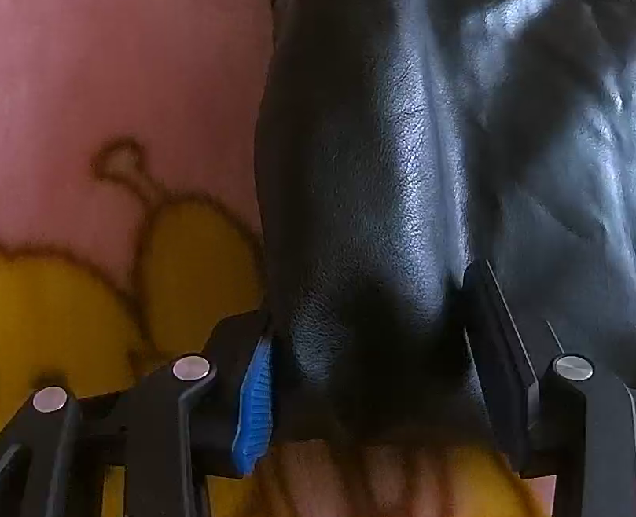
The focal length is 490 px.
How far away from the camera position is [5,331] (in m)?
0.132

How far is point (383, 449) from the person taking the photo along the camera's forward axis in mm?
134

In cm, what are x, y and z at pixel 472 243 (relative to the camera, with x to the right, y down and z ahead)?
(4.0, -0.3, 12.2)

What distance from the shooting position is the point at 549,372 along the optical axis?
0.244ft

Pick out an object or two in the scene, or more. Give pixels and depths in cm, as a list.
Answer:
- pink blanket (10,100): 16.0 cm

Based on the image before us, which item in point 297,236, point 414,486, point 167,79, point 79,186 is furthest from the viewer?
point 167,79

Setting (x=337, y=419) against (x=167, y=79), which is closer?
(x=337, y=419)

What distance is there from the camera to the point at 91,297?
0.142m

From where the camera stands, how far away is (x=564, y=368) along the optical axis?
0.074m

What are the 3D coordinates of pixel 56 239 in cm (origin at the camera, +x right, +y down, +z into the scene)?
(-8.8, -0.3, 14.6)

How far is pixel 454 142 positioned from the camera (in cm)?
12.9

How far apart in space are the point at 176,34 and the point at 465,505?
207 mm

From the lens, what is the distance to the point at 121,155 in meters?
0.161

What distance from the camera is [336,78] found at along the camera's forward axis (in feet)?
0.383

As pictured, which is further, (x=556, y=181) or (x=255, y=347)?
(x=556, y=181)

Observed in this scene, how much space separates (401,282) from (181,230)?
0.267 feet

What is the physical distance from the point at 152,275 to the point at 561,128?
141 millimetres

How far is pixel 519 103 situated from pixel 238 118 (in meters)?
0.102
